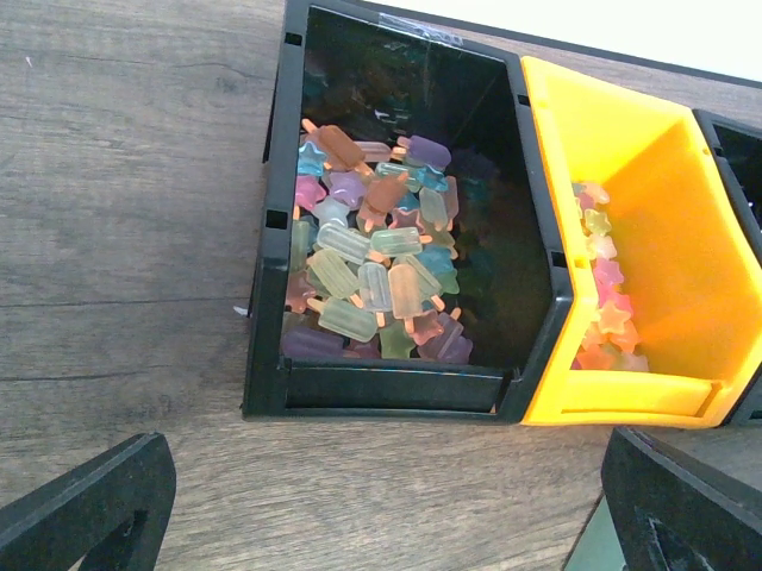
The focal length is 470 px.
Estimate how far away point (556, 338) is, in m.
0.19
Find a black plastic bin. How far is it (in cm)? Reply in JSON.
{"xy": [379, 76], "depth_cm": 23.4}
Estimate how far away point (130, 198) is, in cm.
22.5
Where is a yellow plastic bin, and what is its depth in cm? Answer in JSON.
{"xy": [692, 270], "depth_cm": 25.3}
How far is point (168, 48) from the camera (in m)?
0.27
